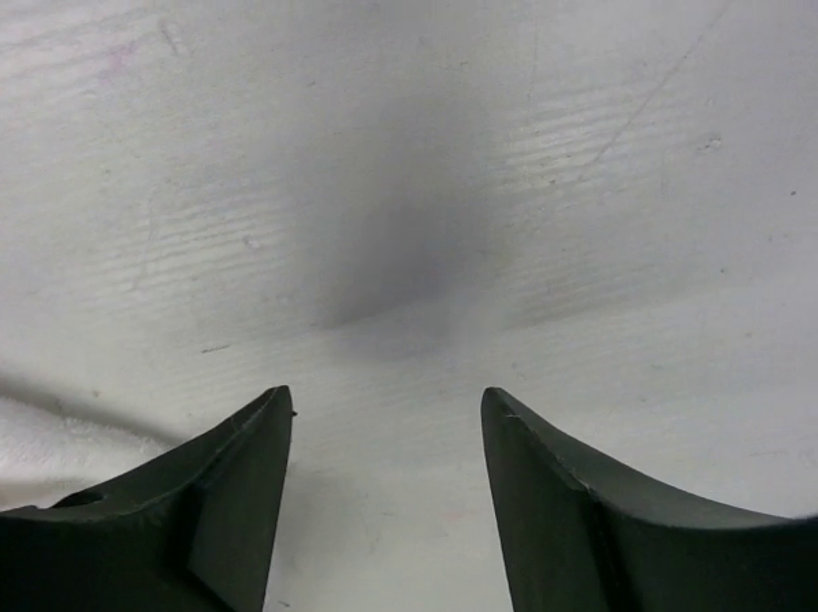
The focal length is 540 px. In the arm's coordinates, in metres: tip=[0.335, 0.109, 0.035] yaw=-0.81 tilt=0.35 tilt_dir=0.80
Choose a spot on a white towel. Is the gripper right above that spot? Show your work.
White towel: at (12, 440)
Spot straight below the gripper: (388, 348)
Offset right in the picture ~ -0.140 m
Offset up in the picture ~ -0.042 m
Picture right, in the arm's axes = (cos(yaw), sin(yaw)) = (cos(-0.81), sin(-0.81)) = (0.689, -0.724)
Picture up, in the arm's axes = (-sin(yaw), cos(yaw)) = (0.724, 0.689)
Move = offset right * picture right + offset up * picture up = -0.140 * (0.689, -0.724) + (-0.042) * (0.724, 0.689) = (-0.127, 0.072) m
New position = tip + move = (0.335, 0.109) + (-0.127, 0.072) = (0.208, 0.181) m
Length of the move = sqrt((-0.127)**2 + 0.072**2) = 0.146 m
Lined up (within 0.02 m)? 0.146 >= 0.02, so no
